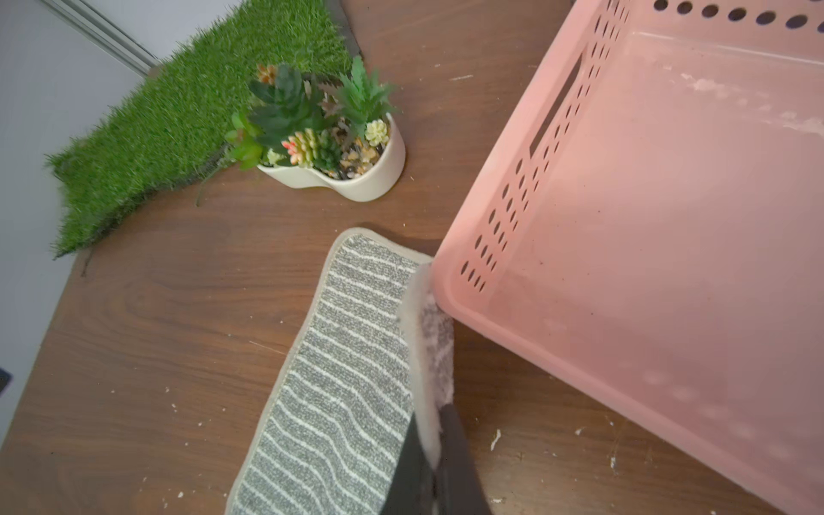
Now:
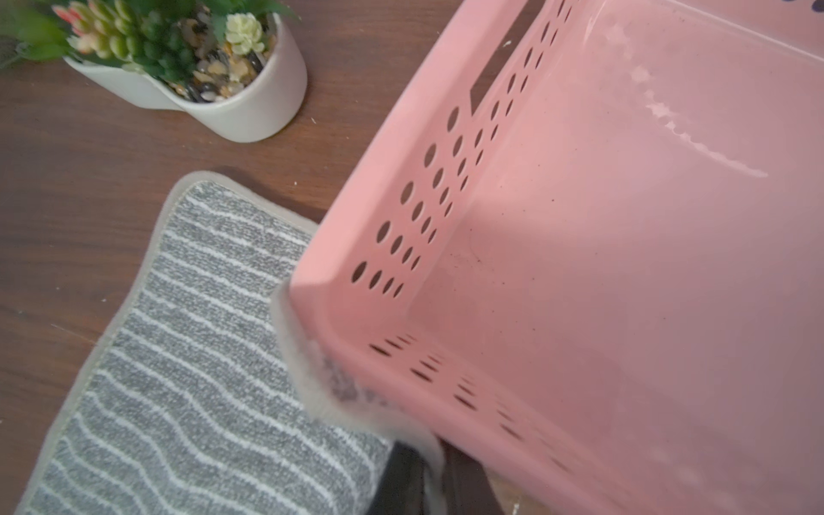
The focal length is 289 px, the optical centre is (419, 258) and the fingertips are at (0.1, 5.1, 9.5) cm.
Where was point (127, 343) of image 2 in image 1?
[307, 352]
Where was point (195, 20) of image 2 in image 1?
[337, 127]
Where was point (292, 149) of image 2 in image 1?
[399, 201]
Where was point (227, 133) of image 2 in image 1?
[355, 197]
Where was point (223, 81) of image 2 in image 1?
[358, 163]
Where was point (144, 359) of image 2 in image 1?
[319, 364]
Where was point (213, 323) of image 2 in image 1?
[366, 338]
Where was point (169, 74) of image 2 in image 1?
[329, 165]
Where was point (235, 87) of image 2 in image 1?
[367, 166]
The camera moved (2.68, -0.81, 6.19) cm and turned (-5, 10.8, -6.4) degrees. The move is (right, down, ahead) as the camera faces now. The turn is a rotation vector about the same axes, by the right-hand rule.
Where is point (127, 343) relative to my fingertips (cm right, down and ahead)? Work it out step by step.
In image 1: (307, 352)
Lens distortion: small
Without the rotation = (307, 352) rotated by (5, -10.8, 6.4) degrees = (233, 316)
Disparity in x = 233 − 127 = 106 px
Pixels from centre = 233 − 419 = -186 px
Depth = (focal length × move right − pixels from centre × move ahead) ÷ disparity = (289 × 2.68 − (-186) × 6.19) ÷ 106 = (774.52 − (-1151.34)) ÷ 106 = 1925.86 ÷ 106 = 18.2 cm
Right of the camera ≈ -18.5 cm
Down from the camera ≈ 5.0 cm
Offset = (right, down, depth) − fingertips = (-18.5, 5.0, 18.2) − (0.1, 5.1, 9.5) = (-18.6, -0.1, 8.7) cm
Between the fingers? no
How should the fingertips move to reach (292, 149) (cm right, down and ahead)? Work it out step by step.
In image 1: (399, 201)
Lens distortion: small
Without the rotation = (399, 201) rotated by (5, -10.8, 6.4) degrees = (350, 167)
Disparity in x = 350 − 292 = 58 px
Pixels from centre = 350 − 419 = -69 px
Depth = (focal length × move right − pixels from centre × move ahead) ÷ disparity = (289 × 2.68 − (-69) × 6.19) ÷ 58 = (774.52 − (-427.11)) ÷ 58 = 1201.63 ÷ 58 = 20.7 cm
Right of the camera ≈ -9.1 cm
Down from the camera ≈ -7.3 cm
Offset = (right, down, depth) − fingertips = (-9.1, -7.3, 20.7) − (0.1, 5.1, 9.5) = (-9.2, -12.4, 11.2) cm
Between the fingers? no
